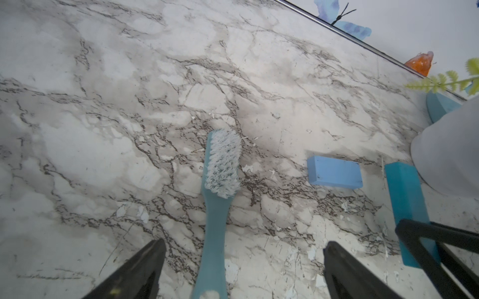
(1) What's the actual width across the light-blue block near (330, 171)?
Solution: approximately 3.1 cm
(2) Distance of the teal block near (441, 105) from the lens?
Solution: approximately 28.3 cm
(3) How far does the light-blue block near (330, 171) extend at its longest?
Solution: approximately 6.3 cm
